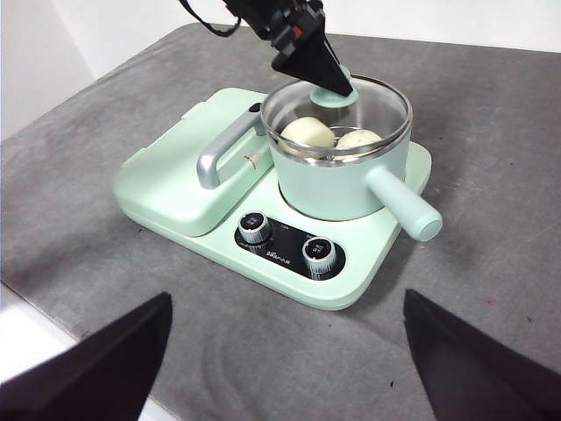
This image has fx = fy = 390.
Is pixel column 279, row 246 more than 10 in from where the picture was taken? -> yes
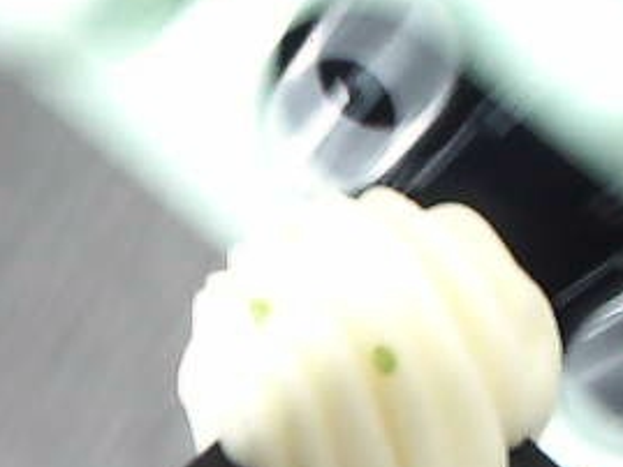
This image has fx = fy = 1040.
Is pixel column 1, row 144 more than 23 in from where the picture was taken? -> no
